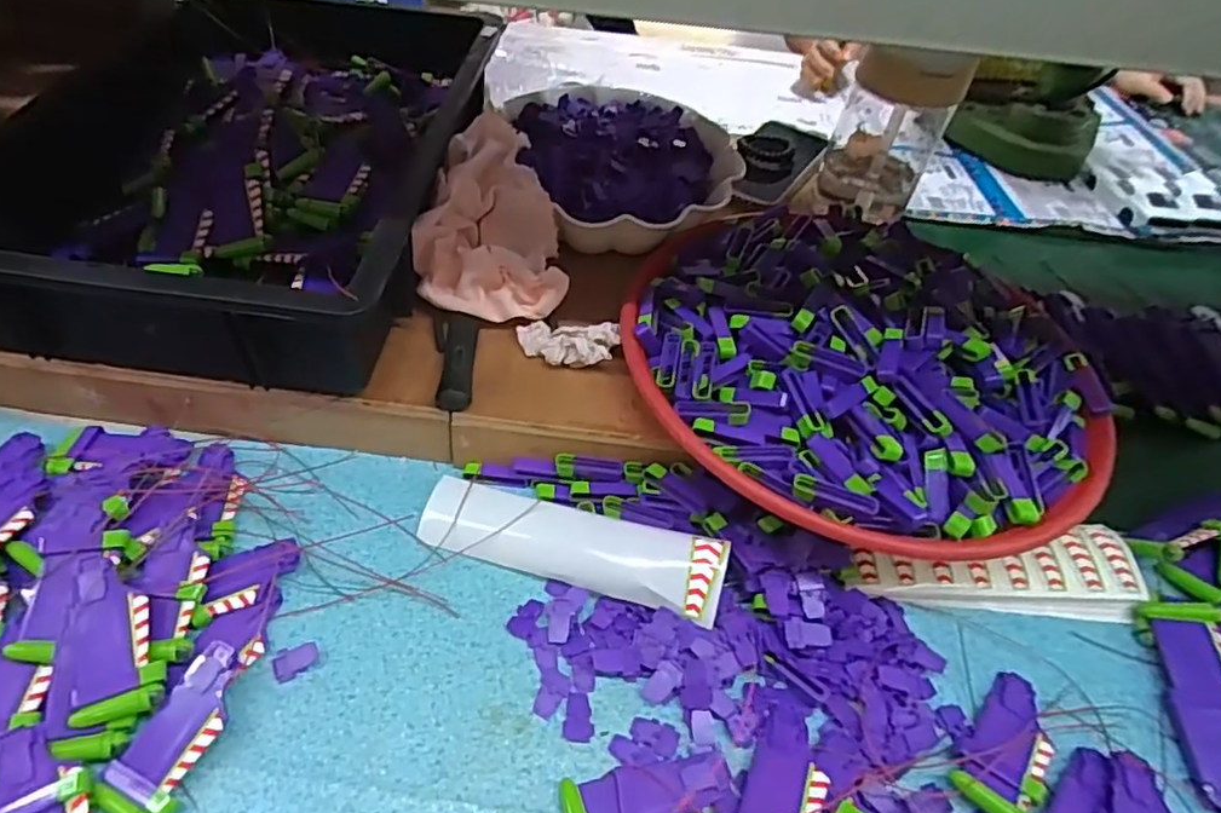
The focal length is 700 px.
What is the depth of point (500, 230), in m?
0.497
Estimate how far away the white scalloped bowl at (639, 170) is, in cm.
60.6
